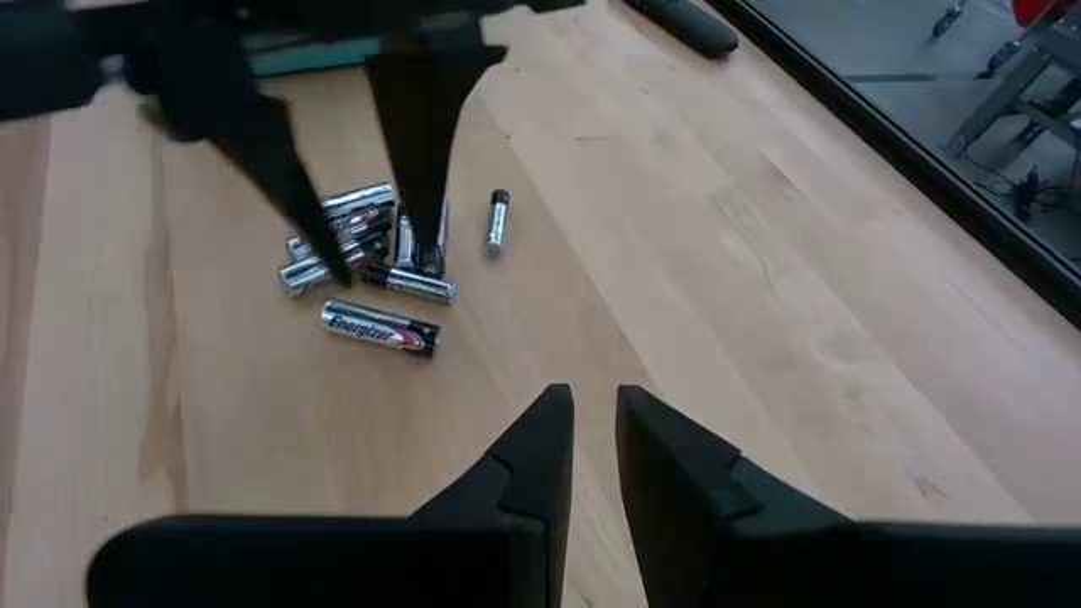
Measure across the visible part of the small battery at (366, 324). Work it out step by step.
Physical size: about 5.1 cm
Opposite edges: (321, 312), (438, 343)
Size in pixels = sqrt((438 - 321)^2 + (343 - 312)^2) = 121 px
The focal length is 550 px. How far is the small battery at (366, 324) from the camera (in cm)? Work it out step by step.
Distance from the camera = focal length * physical size / size in pixels = 550 * 5.1 / 121 = 23.2 cm
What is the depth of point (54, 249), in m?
0.234
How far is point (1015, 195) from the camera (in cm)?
248.0
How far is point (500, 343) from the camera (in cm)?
25.1
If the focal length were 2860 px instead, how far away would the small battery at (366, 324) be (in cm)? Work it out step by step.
Distance from the camera = focal length * physical size / size in pixels = 2860 * 5.1 / 121 = 120.5 cm
